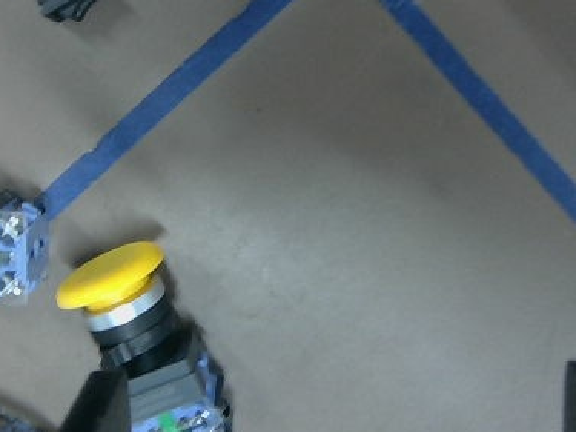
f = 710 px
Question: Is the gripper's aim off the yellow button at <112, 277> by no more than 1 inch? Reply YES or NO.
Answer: NO

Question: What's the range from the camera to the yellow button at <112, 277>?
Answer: 9.3 inches

